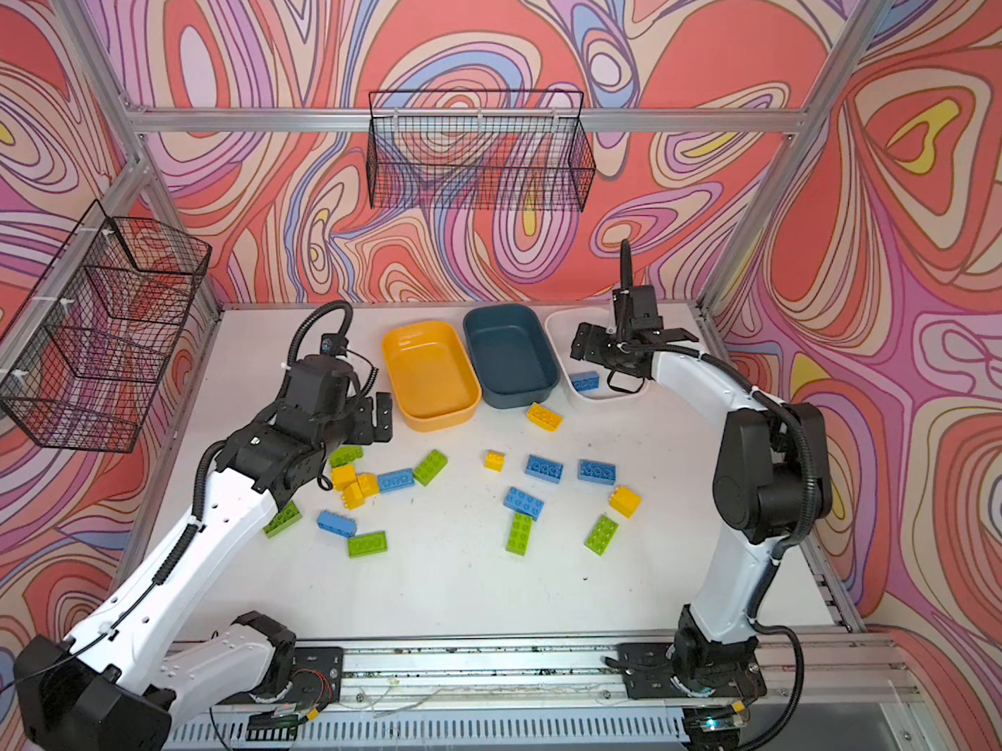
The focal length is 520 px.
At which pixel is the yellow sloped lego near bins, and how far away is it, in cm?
(542, 416), 102.5 cm
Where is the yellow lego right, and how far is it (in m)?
(624, 501), 0.909 m
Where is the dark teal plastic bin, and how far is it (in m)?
(515, 345), 1.143 m
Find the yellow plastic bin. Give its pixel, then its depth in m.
(436, 381), 1.101 m
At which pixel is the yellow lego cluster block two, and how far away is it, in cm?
(365, 486), 91.8 cm
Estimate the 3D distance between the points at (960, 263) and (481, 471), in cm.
74.4
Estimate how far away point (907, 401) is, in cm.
73.8
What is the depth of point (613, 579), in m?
0.840
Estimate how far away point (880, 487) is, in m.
0.791
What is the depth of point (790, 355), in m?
0.988
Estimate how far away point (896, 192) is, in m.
0.762
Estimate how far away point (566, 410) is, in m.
1.044
